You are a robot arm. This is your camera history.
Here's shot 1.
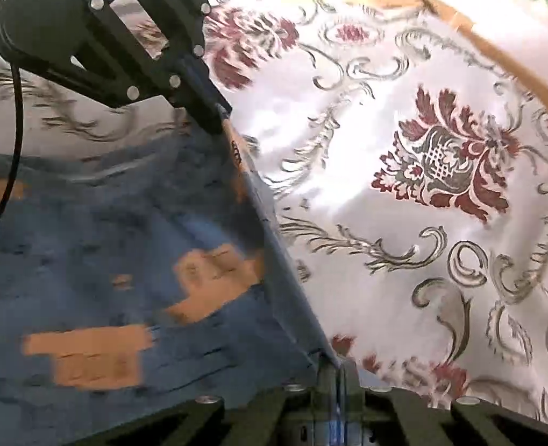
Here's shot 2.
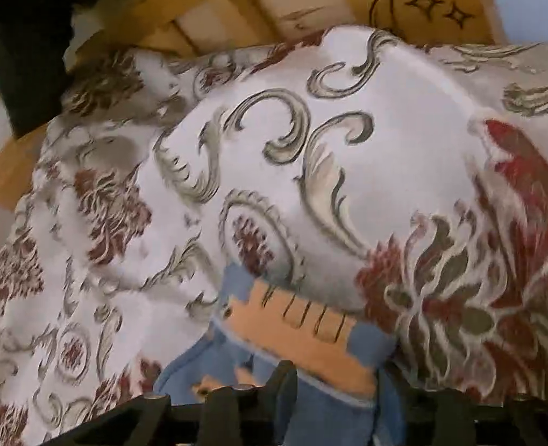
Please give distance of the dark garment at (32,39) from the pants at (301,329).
56.6cm

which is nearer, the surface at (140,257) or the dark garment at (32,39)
The surface at (140,257)

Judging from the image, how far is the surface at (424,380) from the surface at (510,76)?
14.1cm

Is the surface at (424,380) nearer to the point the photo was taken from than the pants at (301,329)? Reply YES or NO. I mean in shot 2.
YES

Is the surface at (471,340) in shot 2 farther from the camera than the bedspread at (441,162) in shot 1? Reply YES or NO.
NO

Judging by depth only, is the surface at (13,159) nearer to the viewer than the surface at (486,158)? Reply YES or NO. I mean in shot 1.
YES

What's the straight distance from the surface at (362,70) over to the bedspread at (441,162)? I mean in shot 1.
12.9cm

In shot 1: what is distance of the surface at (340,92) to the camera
39.0cm

